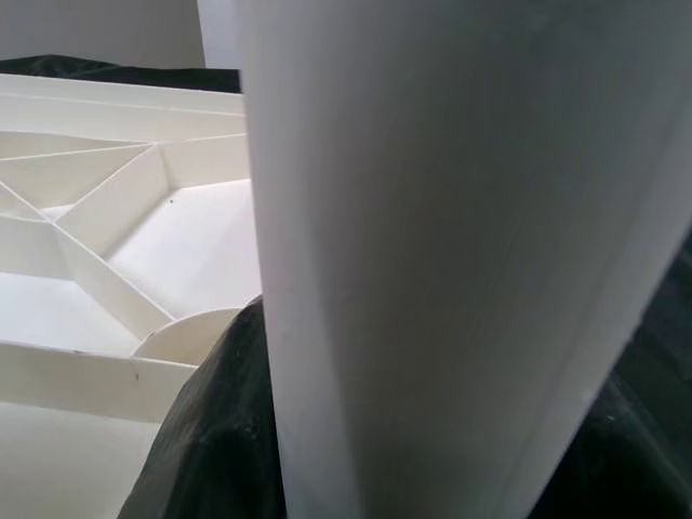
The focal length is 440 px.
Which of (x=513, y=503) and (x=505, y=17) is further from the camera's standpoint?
(x=513, y=503)

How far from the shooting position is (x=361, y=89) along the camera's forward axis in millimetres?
44

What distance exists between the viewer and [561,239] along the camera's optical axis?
1.90 inches

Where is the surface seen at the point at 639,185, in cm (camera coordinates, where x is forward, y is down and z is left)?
(4.7, -0.7, -3.1)

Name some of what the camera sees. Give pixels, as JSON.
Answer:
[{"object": "leg", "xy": [453, 249]}]

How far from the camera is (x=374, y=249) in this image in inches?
2.00

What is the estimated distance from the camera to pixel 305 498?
0.200 feet

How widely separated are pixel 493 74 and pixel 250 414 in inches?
1.92

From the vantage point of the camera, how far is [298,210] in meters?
0.053

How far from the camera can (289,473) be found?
61 millimetres

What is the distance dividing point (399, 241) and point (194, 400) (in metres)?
0.036

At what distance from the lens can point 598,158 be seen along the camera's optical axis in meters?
0.045

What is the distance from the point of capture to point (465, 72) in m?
0.041

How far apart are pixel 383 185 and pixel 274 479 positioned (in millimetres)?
42

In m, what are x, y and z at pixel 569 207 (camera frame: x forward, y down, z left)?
(0.047, -0.005, -0.024)

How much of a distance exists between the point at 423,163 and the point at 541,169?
0.012 meters
